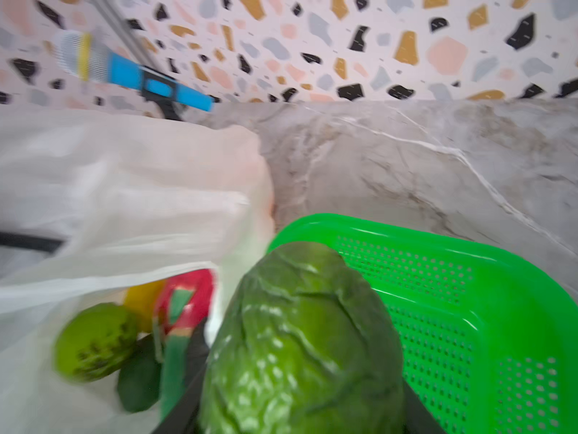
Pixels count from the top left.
Taking depth into account, what's the distance between the surface at (292, 73) and the surface at (297, 194)? Use millimeters. A rough figure will do. Return JSON. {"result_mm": 275}
Taking depth into account, what's the distance between the surface at (424, 211) and the surface at (372, 43)? Use millimeters. A rough figure will do. Return JSON. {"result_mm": 289}
Taking depth into account, what's the distance between the surface at (443, 208) and the surface at (557, 74)? Use millimeters. A rough figure will do. Return JSON. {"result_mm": 260}
Is the surface at (372, 43) out past 560 mm from the camera? Return JSON. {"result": false}
Tell me how far into the scene the surface at (492, 394) sits, measured from the camera. Use millimeters. A rough figure will do. Return JSON. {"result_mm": 210}
depth of the surface at (297, 194)
Use millimeters. A rough figure will do. Return JSON. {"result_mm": 424}
